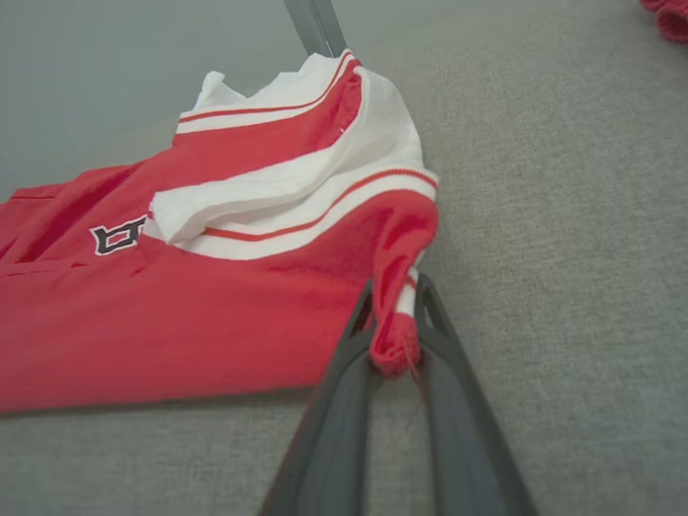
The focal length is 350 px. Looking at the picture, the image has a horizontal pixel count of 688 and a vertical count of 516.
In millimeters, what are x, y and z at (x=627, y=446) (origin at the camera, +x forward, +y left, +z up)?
(87, -78, -52)

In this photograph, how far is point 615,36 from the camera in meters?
0.192

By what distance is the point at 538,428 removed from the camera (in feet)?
0.320

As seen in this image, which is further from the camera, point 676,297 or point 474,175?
point 474,175

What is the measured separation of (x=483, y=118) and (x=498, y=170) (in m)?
0.044

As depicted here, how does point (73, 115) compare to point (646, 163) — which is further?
point (73, 115)

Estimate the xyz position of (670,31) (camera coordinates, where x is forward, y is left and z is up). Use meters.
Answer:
(0.170, -0.182, 0.128)

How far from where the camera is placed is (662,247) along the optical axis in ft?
0.360

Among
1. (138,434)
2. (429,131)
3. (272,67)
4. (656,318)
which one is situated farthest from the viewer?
(272,67)

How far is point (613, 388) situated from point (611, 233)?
0.188ft

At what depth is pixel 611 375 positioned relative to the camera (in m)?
0.097

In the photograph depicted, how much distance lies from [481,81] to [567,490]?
8.33 inches

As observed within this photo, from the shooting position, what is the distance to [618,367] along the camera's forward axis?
3.82 inches

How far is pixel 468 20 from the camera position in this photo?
0.901 ft

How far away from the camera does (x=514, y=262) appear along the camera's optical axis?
0.128m

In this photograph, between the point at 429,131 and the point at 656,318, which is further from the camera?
the point at 429,131

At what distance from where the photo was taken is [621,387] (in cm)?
9.4

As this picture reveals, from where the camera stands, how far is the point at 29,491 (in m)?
0.157

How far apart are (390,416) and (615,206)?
117 mm

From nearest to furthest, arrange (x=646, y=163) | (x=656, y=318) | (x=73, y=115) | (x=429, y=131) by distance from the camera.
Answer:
(x=656, y=318) → (x=646, y=163) → (x=429, y=131) → (x=73, y=115)

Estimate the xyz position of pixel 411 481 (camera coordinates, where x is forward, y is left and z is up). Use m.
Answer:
(0.104, -0.020, -0.068)

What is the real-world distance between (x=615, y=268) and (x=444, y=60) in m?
0.196

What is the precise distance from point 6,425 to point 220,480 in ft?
0.449
